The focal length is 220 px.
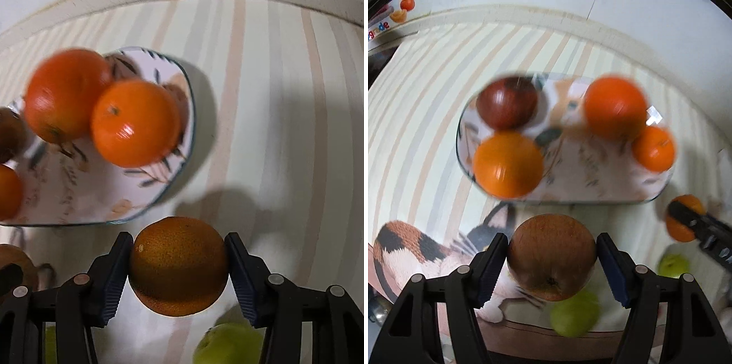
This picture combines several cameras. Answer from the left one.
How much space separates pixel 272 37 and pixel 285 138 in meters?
0.115

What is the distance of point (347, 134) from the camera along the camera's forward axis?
14.3 cm

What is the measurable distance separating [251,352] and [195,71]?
0.223 metres

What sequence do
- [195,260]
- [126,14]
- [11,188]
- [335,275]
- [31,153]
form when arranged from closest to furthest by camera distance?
[195,260] → [335,275] → [11,188] → [31,153] → [126,14]

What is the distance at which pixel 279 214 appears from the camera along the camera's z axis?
0.480ft

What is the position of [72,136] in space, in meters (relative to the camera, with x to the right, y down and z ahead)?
(-0.082, -0.034, 0.147)

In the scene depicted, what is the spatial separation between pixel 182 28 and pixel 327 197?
0.218 meters

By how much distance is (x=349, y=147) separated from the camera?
14.1cm

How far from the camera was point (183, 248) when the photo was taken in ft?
0.295

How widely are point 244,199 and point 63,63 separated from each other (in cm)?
16.5

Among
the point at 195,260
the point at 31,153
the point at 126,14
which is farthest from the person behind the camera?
the point at 126,14

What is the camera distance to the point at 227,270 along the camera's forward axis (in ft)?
0.317

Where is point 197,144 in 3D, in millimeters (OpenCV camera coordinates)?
(12, -29, 169)

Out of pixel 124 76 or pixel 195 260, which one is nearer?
pixel 195 260

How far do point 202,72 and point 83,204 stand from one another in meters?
0.156

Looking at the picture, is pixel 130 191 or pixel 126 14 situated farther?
pixel 126 14

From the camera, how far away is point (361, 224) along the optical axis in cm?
12.8

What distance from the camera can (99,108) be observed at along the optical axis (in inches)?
5.03

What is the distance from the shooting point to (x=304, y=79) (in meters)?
0.158

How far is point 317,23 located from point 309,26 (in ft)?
0.057

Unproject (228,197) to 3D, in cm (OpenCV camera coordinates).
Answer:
(3.4, 1.1, 15.7)

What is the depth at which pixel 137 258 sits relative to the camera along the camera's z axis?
9.2 cm
